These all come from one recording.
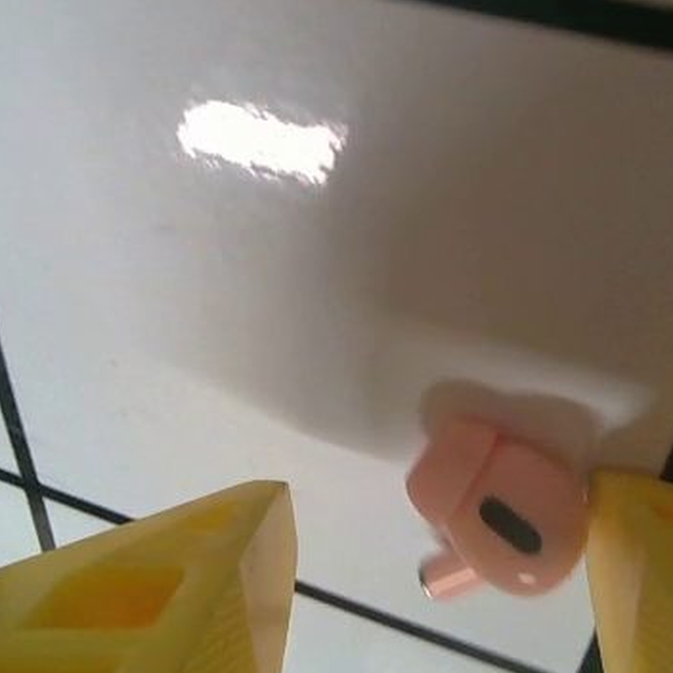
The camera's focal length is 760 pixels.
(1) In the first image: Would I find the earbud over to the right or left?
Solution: right
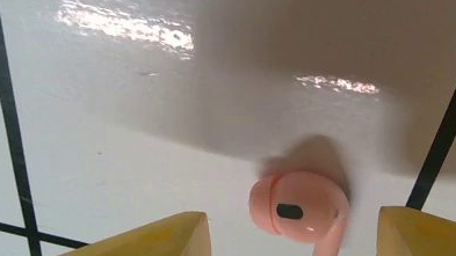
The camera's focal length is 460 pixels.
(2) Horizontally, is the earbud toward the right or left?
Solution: right
